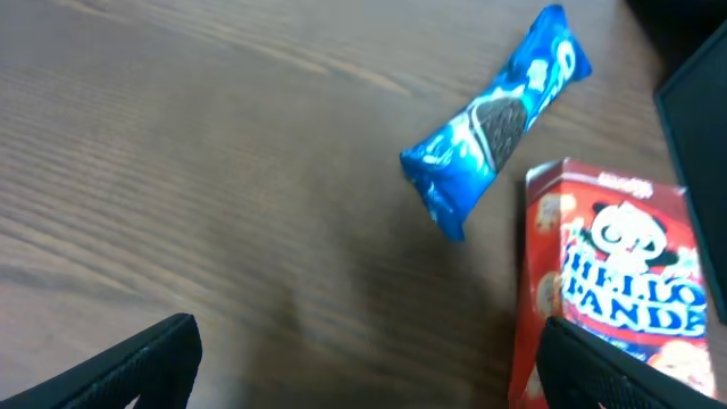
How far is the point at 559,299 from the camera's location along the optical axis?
0.14 meters

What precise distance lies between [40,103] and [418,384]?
277 millimetres

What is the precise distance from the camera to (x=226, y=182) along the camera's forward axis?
21.1 cm

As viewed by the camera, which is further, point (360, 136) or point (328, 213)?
point (360, 136)

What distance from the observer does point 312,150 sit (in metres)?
0.23

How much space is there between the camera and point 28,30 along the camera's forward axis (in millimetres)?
262

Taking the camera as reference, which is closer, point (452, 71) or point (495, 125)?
point (495, 125)

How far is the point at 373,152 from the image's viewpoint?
231mm

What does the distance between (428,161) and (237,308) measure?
115 millimetres

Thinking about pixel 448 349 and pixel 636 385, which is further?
pixel 448 349

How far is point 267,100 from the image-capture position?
0.25 m

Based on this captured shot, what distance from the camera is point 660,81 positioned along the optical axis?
29.6 centimetres

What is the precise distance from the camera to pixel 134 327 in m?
0.17

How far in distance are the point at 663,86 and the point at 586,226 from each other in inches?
7.65

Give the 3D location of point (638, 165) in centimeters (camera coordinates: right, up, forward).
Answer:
(18.3, 2.7, 24.6)

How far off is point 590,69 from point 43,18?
40.7 cm

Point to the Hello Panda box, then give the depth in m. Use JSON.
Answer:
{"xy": [609, 273], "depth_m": 0.151}

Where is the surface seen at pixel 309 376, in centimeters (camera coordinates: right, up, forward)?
(-2.5, -7.6, 16.3)
